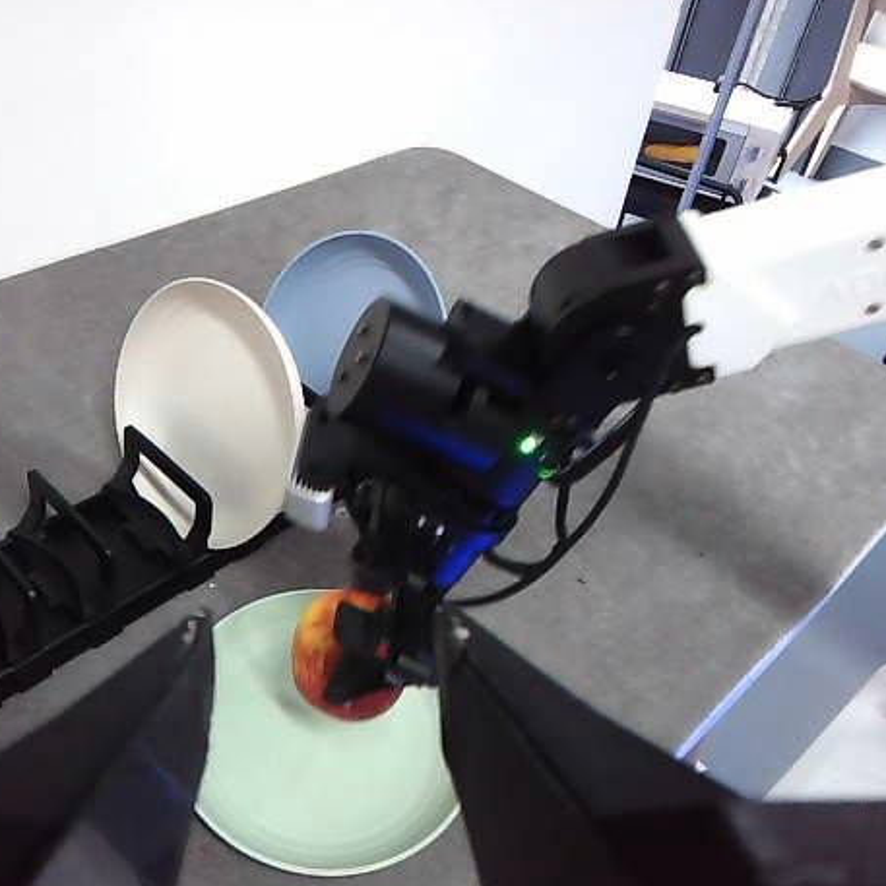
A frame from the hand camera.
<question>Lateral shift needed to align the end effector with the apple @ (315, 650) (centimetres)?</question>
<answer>0.7 left</answer>
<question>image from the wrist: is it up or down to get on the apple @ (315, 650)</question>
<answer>down</answer>
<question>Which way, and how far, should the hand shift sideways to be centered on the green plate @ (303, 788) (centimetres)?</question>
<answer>1.4 left</answer>
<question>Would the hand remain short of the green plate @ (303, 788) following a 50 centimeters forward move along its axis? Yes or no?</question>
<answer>No</answer>
